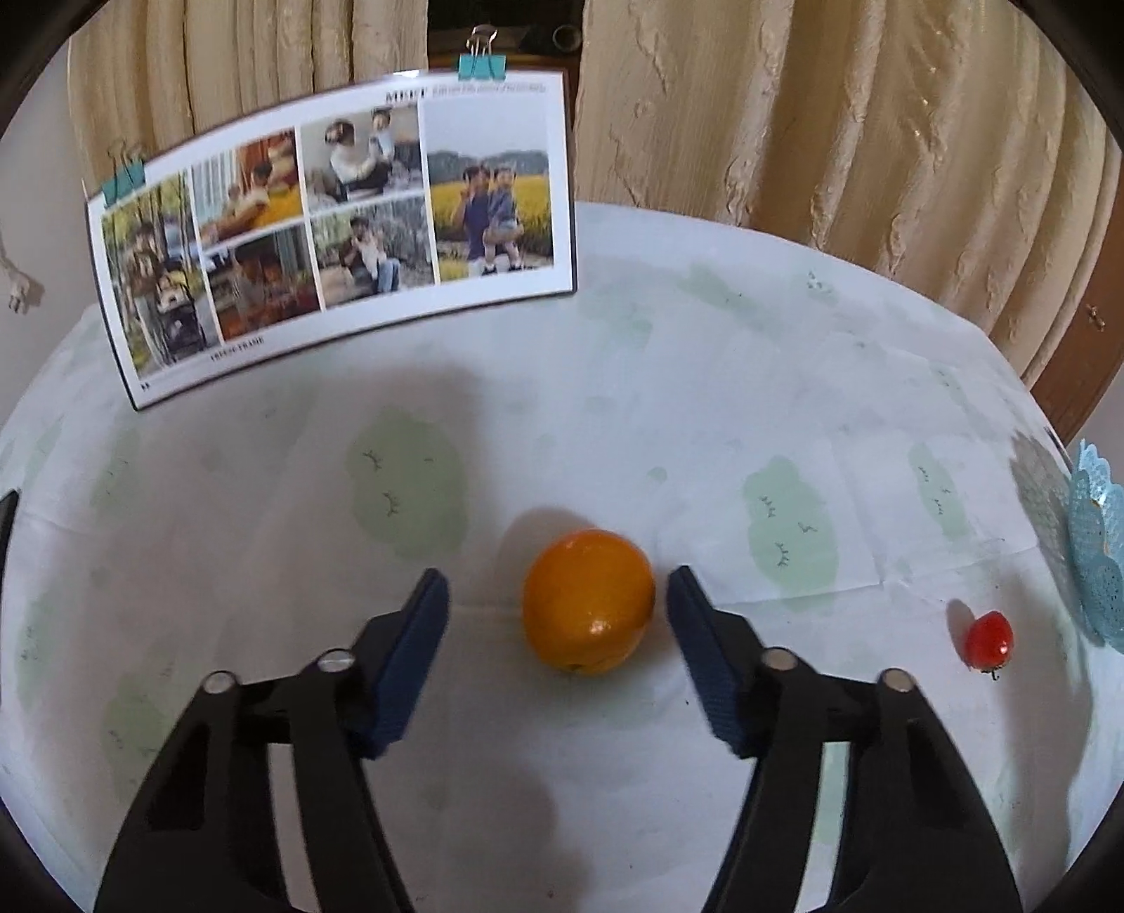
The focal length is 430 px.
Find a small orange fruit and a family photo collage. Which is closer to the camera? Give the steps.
Small orange fruit: pixel (591, 588), depth ≈ 10.6 cm
Family photo collage: pixel (415, 201), depth ≈ 18.7 cm
Comparison: 10.6 < 18.7
Closer: small orange fruit
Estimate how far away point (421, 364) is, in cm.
20.1
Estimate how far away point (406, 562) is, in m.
0.137
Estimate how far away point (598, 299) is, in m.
0.248
